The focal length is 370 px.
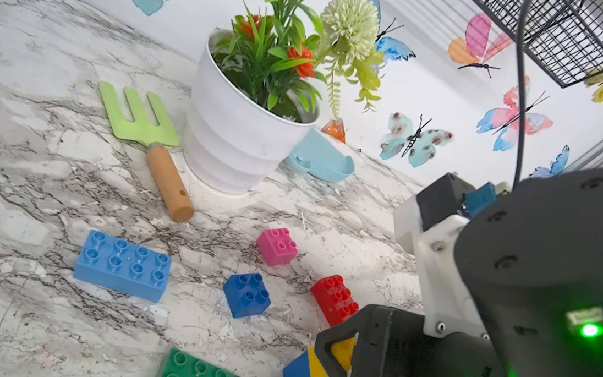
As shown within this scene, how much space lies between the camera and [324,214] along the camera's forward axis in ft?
1.65

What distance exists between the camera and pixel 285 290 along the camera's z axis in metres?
0.37

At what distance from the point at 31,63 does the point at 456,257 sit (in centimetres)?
44.1

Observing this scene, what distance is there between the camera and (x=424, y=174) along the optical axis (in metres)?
0.82

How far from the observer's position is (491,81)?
0.72m

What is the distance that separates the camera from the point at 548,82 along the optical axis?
74.3 centimetres

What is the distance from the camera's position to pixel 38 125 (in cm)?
33.4

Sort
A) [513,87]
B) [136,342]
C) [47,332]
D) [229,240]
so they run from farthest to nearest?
[513,87] > [229,240] > [136,342] > [47,332]

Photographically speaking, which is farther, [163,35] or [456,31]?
[456,31]

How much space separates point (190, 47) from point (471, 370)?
569mm

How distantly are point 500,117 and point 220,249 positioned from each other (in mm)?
642

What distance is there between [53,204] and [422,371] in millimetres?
293

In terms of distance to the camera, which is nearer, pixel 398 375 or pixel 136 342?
pixel 398 375

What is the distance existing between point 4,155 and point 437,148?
0.71m

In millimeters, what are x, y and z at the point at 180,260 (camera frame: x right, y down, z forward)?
(-109, 62, 324)

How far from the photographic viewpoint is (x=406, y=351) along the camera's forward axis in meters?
0.18

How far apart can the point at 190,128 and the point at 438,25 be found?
1.496ft

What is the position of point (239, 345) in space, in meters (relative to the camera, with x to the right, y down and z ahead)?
(-0.053, 0.127, 0.299)

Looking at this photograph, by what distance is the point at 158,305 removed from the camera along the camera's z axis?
28.3 cm

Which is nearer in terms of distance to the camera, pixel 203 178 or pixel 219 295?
pixel 219 295

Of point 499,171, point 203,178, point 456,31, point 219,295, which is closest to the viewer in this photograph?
point 219,295

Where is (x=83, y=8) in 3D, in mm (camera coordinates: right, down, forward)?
(-281, -211, 498)

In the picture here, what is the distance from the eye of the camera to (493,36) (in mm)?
668
